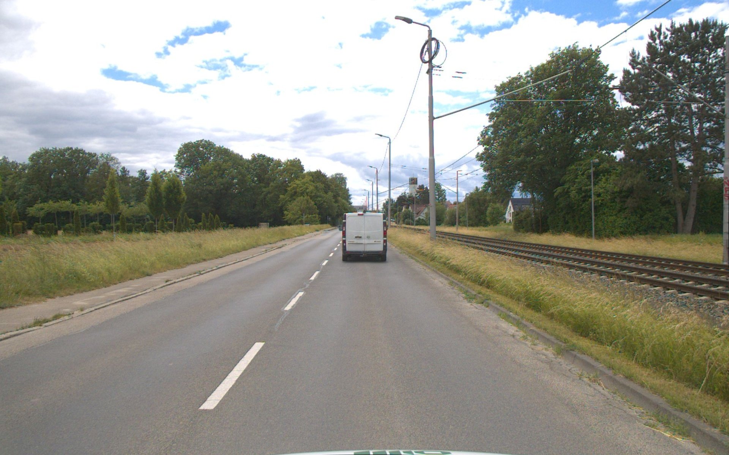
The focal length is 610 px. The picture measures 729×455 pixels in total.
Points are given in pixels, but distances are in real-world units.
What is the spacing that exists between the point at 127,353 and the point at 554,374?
4.98 m

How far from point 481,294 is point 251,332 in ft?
19.0

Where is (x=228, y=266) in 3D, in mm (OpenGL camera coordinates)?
(-5276, -1513, -22810)

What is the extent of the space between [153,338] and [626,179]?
4503 cm

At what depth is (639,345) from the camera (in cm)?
681

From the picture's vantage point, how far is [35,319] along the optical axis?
1033 centimetres

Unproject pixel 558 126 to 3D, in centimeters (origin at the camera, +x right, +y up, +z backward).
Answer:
(1786, 883, -5823)

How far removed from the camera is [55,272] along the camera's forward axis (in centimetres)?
1455

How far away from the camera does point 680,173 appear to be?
50527mm

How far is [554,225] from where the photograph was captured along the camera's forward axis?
63246 mm

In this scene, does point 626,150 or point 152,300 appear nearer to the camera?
point 152,300

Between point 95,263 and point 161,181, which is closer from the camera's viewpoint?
point 95,263

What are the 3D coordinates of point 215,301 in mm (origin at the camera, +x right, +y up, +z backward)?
(-3168, -1505, -12493)

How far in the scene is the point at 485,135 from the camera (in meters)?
65.6

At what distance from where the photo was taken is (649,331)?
643 centimetres

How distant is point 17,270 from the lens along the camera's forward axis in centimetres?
1430

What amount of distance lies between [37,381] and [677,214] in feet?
162

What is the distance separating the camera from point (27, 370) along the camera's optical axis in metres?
6.69

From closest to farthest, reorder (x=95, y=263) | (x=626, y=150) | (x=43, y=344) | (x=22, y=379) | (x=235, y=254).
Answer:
(x=22, y=379) → (x=43, y=344) → (x=95, y=263) → (x=235, y=254) → (x=626, y=150)

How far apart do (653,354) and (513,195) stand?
70874 millimetres

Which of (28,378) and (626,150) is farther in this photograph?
(626,150)

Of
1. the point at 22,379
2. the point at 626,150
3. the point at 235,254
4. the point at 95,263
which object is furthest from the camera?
the point at 626,150

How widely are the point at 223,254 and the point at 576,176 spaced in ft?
118
